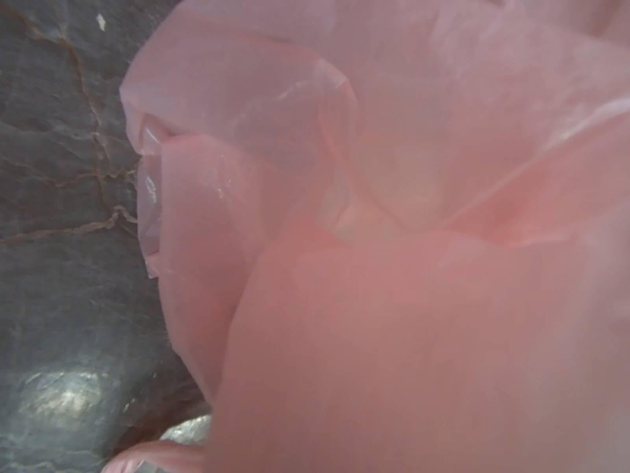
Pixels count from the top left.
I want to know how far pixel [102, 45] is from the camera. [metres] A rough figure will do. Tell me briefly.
Along the camera's viewing axis, pixel [102, 45] is 0.11 m out.
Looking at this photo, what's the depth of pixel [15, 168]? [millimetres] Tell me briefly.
Looking through the camera, pixel [15, 168] is about 95 mm away.
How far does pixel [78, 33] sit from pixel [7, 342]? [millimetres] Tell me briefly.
Straight-line distance, pixel [7, 342] to pixel [78, 33]: 112 mm.
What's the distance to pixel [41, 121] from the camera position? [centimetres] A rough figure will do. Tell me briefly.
In this image, the depth of pixel [41, 121] is roughly 10 cm.
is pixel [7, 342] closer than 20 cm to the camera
yes
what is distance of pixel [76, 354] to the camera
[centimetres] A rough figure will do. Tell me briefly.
Looking through the camera, pixel [76, 354] is about 10 cm away.
